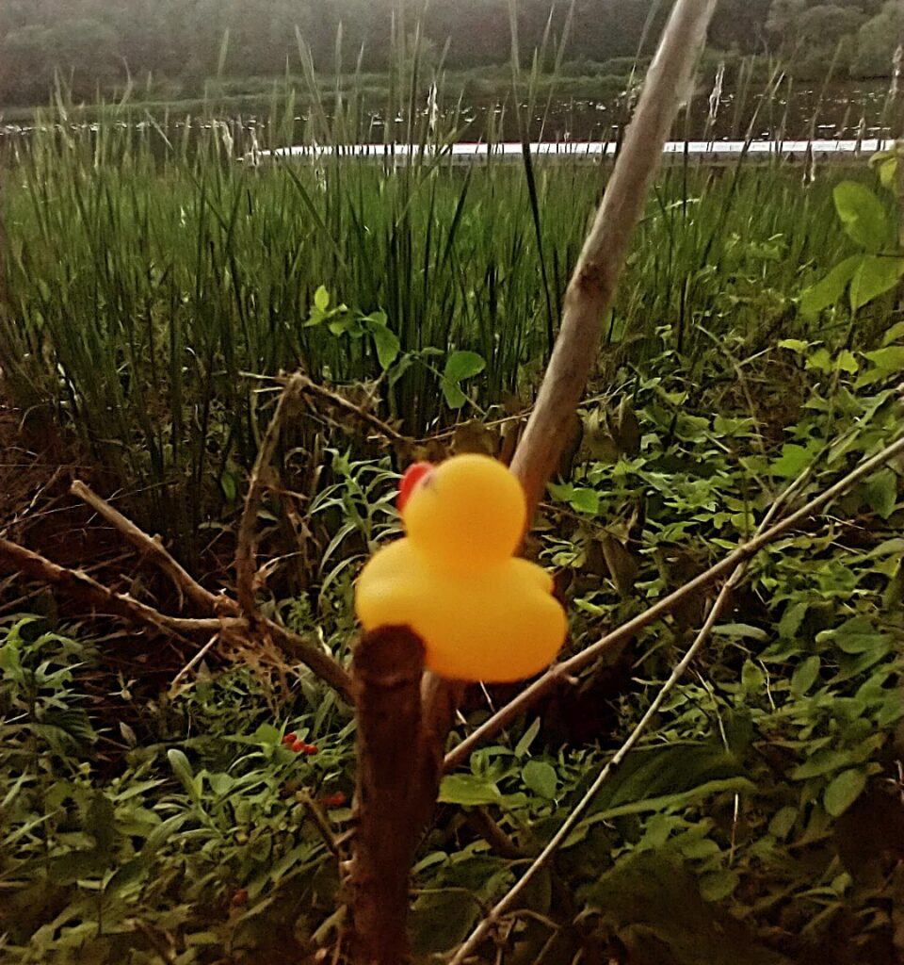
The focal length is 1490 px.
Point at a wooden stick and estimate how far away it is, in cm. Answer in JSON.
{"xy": [254, 501], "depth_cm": 42.7}
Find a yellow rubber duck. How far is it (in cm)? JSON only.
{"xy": [464, 576], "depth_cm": 38.4}
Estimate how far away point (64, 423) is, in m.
0.612
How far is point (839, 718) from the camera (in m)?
0.547
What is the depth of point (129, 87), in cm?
55.6
